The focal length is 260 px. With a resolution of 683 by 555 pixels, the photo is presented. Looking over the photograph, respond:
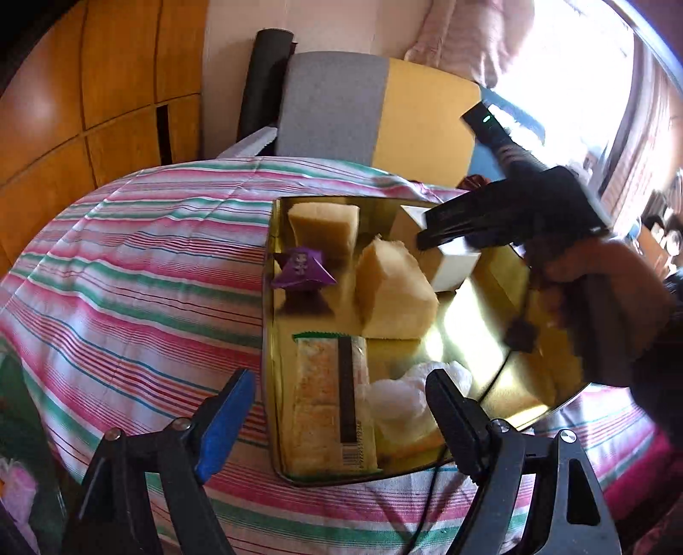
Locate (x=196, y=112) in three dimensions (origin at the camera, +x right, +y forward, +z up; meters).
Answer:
(-0.690, 0.884, 0.902)

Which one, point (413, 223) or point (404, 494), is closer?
point (404, 494)

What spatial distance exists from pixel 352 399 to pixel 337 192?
34.3cm

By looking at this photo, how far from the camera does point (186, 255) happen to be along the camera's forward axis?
266 mm

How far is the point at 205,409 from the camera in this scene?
0.077m

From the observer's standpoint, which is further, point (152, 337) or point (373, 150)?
point (373, 150)

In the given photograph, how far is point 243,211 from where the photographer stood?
338 mm

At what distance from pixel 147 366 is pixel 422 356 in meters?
0.231

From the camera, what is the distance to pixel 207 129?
3.353 ft

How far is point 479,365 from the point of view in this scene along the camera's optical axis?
208mm

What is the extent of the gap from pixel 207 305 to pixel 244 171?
328mm

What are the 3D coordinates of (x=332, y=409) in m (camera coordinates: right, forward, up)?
(-0.004, 0.147, -0.066)

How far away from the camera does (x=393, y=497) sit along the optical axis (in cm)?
12.9

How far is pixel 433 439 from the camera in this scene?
0.157 meters

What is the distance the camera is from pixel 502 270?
11.03 inches

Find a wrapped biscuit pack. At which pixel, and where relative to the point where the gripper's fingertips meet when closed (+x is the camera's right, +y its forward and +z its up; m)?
[328,406], offset (-0.007, 0.018, -0.030)

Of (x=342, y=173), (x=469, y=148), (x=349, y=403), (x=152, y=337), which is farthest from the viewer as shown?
(x=469, y=148)

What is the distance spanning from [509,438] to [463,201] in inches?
5.54
